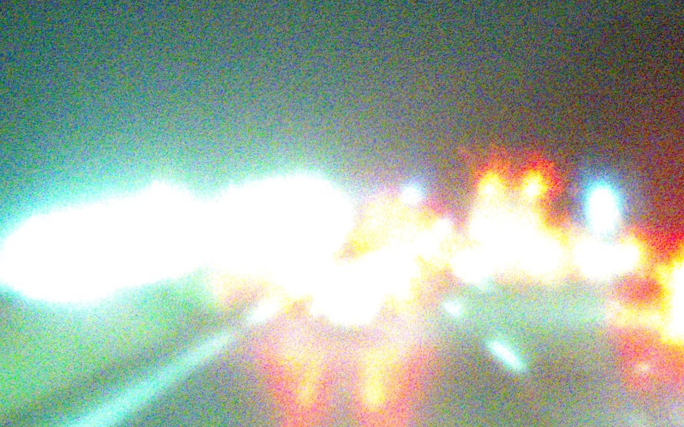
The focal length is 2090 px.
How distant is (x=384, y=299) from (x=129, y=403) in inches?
402

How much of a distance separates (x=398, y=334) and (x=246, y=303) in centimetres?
213

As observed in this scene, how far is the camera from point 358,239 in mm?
28507

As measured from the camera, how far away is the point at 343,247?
93.8 feet

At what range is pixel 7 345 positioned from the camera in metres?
18.4

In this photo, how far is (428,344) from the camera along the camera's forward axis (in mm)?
28600

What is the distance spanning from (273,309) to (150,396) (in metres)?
8.60

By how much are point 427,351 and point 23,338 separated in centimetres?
1039

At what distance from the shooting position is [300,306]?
94.0 ft

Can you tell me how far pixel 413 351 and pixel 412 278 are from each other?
0.99 metres

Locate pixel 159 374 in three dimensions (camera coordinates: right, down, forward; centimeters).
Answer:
(-187, 164, 2138)

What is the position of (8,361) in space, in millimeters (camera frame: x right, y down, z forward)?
(-2894, 1277, 18183)

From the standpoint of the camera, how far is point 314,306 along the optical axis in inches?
1129

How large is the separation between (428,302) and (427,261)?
1.86ft

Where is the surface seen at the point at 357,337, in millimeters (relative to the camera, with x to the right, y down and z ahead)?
(210, 1685, 28520)

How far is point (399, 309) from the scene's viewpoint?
28527 mm

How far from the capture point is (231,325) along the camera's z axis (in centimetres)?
2855

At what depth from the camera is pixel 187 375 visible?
75.1 feet
